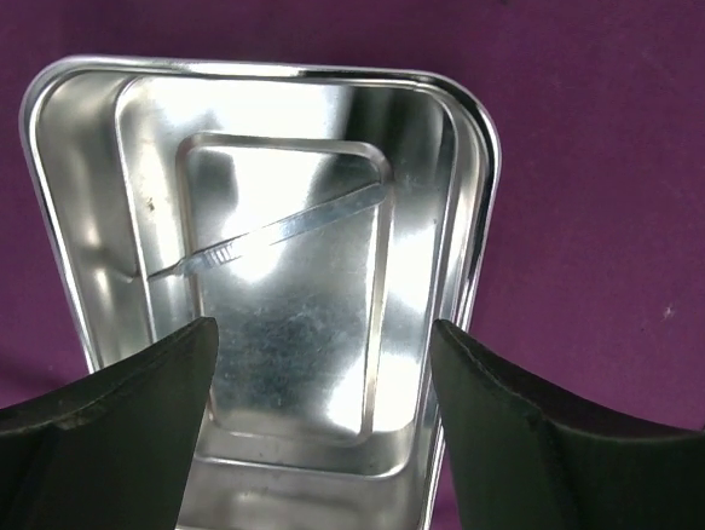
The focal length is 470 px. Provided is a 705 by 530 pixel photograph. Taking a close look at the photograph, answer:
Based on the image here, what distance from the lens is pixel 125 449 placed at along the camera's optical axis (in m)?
0.09

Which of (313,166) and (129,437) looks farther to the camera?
(313,166)

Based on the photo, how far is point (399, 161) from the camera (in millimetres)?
194

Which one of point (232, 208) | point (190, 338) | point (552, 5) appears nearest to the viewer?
point (190, 338)

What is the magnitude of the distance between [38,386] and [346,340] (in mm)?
186

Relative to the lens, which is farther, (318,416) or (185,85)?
(318,416)

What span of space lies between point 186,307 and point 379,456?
0.450 feet

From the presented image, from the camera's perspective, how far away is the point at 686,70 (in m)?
0.17

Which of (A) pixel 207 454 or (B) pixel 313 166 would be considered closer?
(B) pixel 313 166

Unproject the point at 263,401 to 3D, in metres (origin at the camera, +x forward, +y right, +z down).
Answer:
(0.260, -0.050, 0.076)

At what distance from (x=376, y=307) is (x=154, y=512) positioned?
5.56 inches

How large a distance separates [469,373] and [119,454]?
0.07 m

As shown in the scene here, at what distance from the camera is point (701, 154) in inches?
7.17

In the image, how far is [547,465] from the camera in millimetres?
69

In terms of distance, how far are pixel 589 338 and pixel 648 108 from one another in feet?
0.35

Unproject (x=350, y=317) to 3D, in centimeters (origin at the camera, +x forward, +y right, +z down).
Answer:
(23.0, -0.1, 2.6)

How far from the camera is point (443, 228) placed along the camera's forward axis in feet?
0.67

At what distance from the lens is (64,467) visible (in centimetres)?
6.8

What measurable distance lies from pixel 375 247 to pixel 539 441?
146 mm

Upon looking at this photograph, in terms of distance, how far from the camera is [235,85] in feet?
0.61

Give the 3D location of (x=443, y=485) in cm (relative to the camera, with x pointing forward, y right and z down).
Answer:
(27.0, 5.2, 12.7)

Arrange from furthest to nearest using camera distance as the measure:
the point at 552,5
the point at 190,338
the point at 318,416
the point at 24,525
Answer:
the point at 318,416
the point at 552,5
the point at 190,338
the point at 24,525

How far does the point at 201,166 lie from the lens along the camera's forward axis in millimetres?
202
